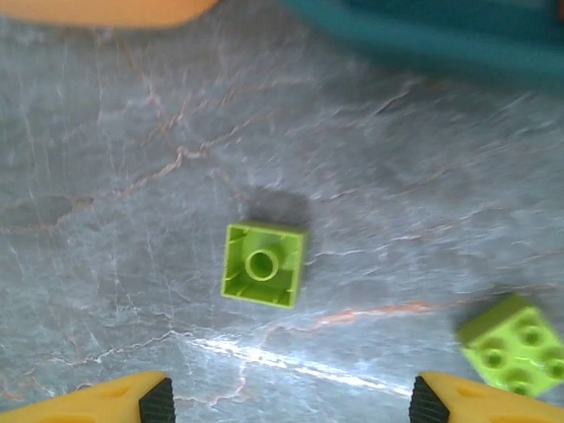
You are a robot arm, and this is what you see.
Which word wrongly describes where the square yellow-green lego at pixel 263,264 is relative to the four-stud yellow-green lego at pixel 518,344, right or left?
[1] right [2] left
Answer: 1
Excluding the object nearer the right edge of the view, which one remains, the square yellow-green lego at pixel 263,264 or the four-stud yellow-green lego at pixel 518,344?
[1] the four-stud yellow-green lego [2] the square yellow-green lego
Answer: 2
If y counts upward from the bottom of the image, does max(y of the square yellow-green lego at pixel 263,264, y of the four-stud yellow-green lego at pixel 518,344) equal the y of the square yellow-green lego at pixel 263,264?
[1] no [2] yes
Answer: 2
